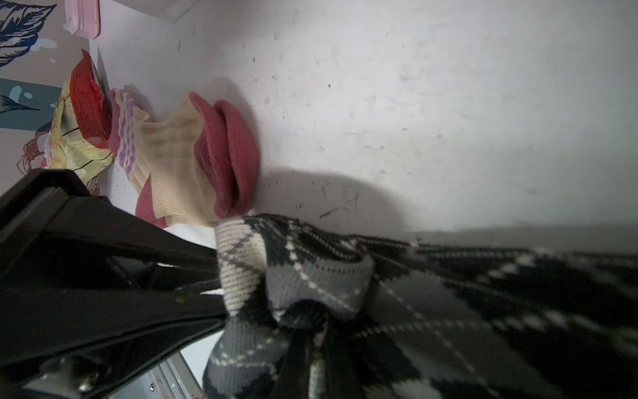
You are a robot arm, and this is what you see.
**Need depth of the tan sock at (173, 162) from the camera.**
around 184 millimetres

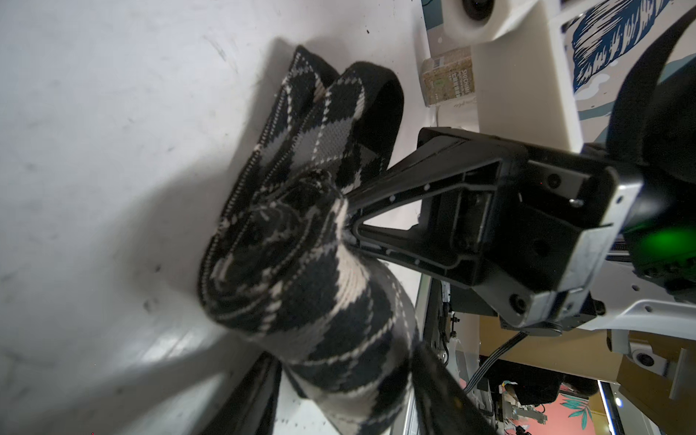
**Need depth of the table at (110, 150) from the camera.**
around 58 millimetres

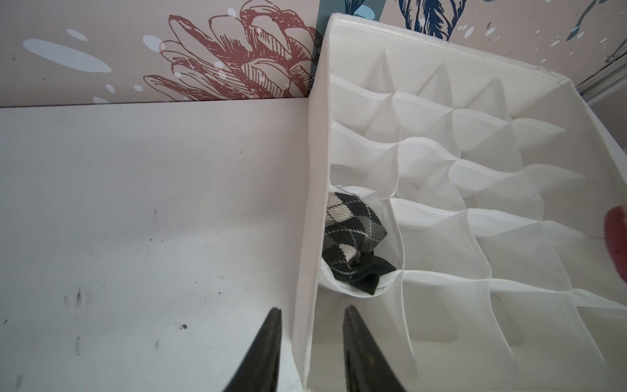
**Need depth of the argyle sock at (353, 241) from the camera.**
around 188 millimetres

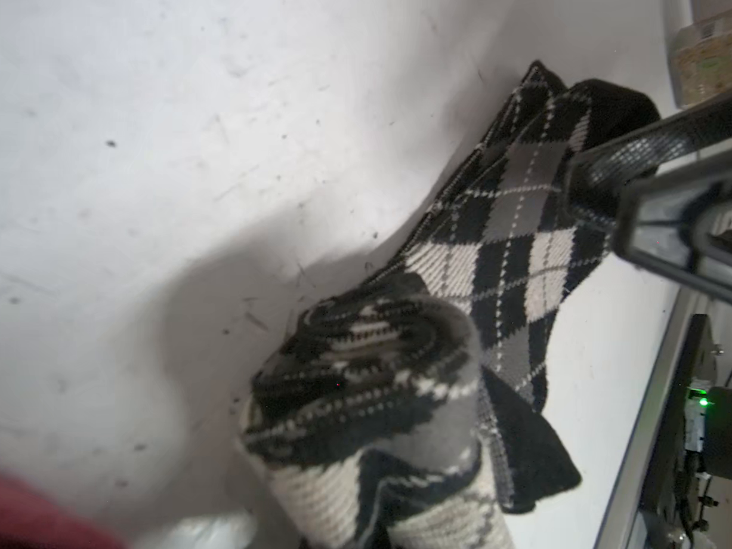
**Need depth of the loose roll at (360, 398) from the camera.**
around 61 millimetres

